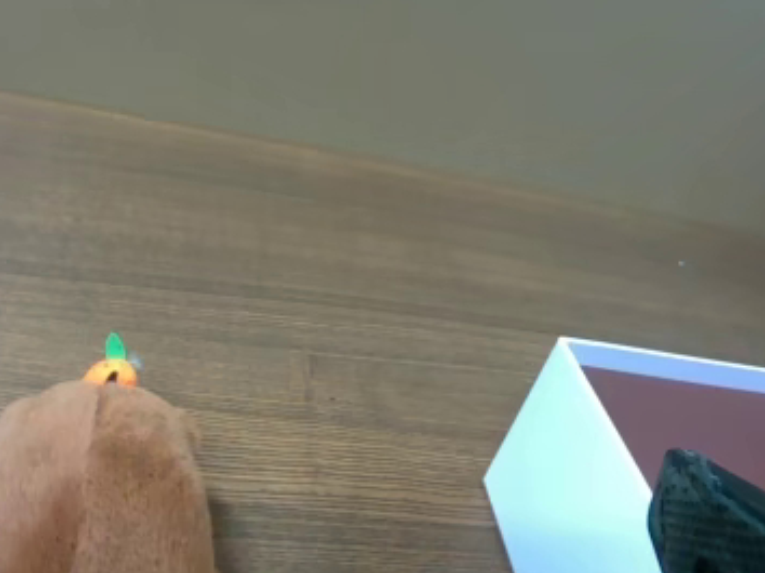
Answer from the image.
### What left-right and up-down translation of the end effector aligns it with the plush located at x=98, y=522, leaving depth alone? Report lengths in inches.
Left: 2.3 inches and down: 3.1 inches.

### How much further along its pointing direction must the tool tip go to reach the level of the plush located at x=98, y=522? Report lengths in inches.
About 2.5 inches.

